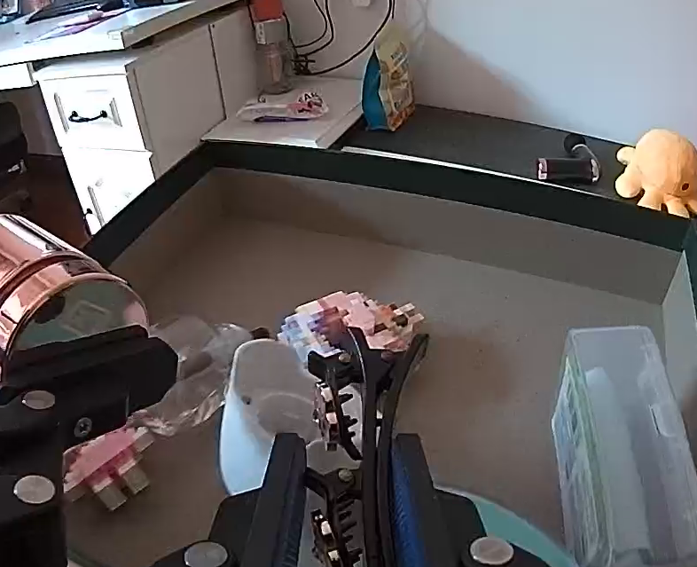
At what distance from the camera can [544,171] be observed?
38.32 inches

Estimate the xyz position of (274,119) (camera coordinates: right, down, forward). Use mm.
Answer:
(-160, -358, 1149)

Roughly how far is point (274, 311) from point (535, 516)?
15.8 centimetres

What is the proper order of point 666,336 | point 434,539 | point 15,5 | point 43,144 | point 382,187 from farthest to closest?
point 43,144 > point 15,5 > point 382,187 > point 666,336 > point 434,539

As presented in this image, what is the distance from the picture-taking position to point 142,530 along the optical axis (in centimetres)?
18.2

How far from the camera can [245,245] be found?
31.9 cm

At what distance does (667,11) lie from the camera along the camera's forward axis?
915 mm

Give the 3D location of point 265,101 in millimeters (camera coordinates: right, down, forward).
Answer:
(-184, -410, 1175)

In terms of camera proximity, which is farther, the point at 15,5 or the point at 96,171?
the point at 15,5

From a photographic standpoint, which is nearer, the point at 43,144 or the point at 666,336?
the point at 666,336

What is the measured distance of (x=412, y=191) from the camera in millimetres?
287

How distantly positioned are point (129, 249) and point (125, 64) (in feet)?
2.62

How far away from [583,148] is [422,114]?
399mm

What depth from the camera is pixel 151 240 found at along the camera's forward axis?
28.3cm

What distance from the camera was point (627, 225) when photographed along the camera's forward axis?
0.820 feet

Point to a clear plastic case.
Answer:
[626, 464]

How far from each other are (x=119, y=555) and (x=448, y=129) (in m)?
1.14

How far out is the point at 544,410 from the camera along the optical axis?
21.9 cm
